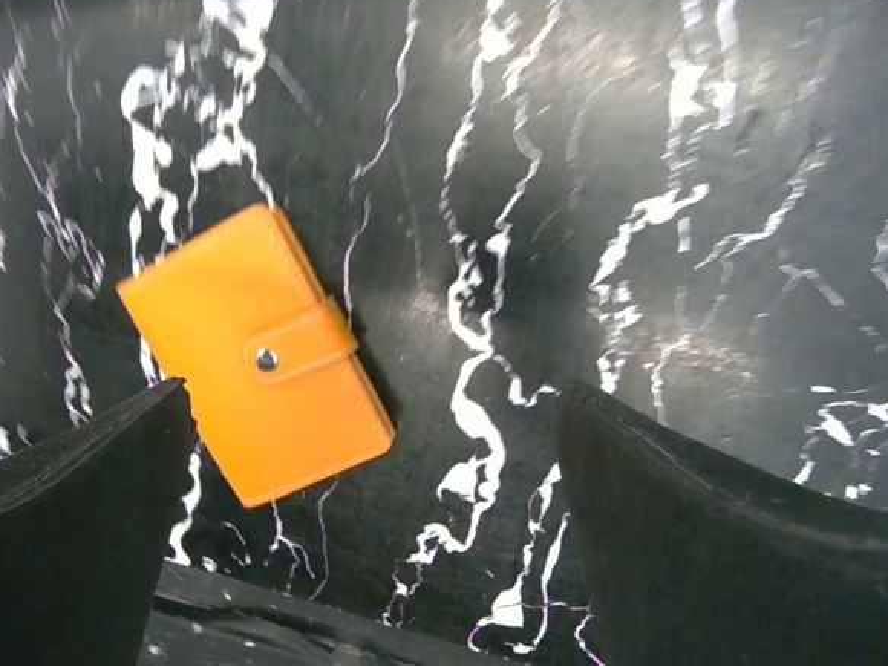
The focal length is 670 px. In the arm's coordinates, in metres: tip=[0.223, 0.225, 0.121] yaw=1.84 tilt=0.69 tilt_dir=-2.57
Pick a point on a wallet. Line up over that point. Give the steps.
Wallet: at (245, 329)
Going straight down, the gripper lands at: (437, 293)
Error right in the image ≈ -0.071 m
Error up in the image ≈ -0.014 m
Image right, in the arm's axes = (cos(yaw), sin(yaw)) = (cos(1.84), sin(1.84)) = (-0.266, 0.964)
Image up, in the arm's axes = (-sin(yaw), cos(yaw)) = (-0.964, -0.266)
Move = error right × image right + error up × image up = -0.071 × (-0.266, 0.964) + (-0.014) × (-0.964, -0.266) = (0.032, -0.065) m
New position = tip + move = (0.223, 0.225) + (0.032, -0.065) = (0.255, 0.160) m
Distance to move = √(0.032² + (-0.065)²) = 0.072 m
Lined up already (within 0.02 m)? 0.072 ≥ 0.02, so no
